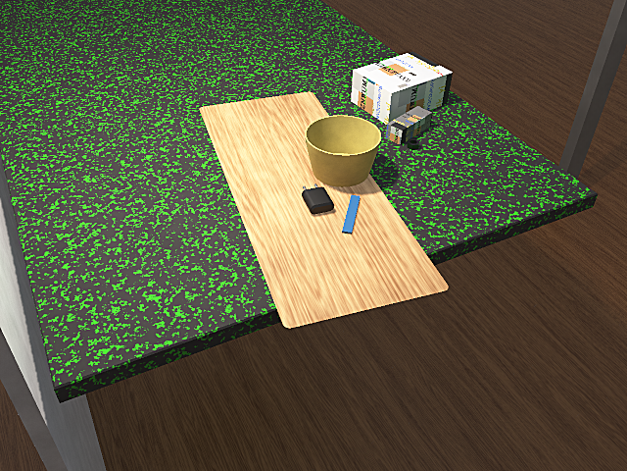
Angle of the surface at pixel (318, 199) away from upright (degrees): 88°
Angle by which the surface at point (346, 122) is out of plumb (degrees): 10°
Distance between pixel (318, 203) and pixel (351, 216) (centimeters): 5.1 centimeters
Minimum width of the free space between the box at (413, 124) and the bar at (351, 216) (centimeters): 17.3 centimeters
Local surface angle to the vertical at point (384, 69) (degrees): 90°
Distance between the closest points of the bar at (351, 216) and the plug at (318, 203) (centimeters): 2.0 centimeters
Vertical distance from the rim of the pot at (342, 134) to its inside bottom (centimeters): 6.4 centimeters
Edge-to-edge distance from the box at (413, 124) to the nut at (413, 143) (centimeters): 0.8 centimeters
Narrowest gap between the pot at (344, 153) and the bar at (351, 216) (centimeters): 2.5 centimeters
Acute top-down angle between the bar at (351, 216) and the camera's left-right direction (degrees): 79°
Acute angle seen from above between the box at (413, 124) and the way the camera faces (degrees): 42°
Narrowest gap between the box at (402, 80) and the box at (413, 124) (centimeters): 1.3 centimeters
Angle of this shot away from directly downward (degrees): 50°
